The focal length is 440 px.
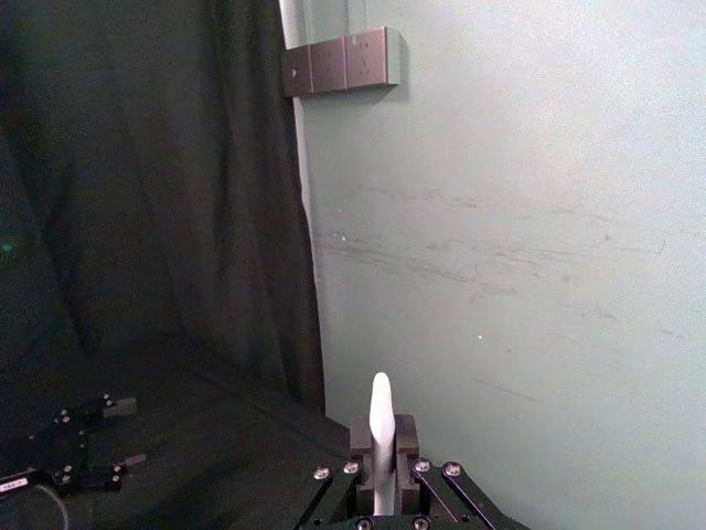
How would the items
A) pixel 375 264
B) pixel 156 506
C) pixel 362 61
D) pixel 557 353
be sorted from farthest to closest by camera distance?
pixel 375 264 → pixel 362 61 → pixel 557 353 → pixel 156 506

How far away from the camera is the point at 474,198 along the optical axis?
2.386ft

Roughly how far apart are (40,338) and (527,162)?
914 mm

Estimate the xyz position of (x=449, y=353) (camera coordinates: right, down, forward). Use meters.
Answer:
(0.189, 0.171, 0.844)

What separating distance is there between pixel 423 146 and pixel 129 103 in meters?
0.545

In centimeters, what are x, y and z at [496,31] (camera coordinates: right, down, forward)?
(21.2, -34.4, 63.3)

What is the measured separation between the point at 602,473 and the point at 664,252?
15.14 inches

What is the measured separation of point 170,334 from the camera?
3.143 feet

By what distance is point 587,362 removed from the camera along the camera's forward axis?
67.5 cm

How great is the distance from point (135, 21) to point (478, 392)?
924 mm

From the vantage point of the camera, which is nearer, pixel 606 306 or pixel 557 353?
pixel 606 306

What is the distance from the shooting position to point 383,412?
150 mm

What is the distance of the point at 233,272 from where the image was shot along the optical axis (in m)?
0.983

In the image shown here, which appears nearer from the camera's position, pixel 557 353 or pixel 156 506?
pixel 156 506

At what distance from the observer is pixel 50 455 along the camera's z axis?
0.428m

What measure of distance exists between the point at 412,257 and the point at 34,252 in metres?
0.686

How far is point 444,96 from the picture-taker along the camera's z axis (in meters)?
0.715

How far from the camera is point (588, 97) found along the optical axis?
1.899 feet

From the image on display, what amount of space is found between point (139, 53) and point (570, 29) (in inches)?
28.12

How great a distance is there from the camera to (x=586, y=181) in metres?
0.609

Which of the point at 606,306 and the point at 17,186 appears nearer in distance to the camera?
the point at 606,306

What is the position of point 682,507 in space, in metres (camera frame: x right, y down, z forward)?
(0.492, 0.360, 0.644)

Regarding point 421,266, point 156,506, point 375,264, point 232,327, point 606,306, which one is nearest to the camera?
point 156,506
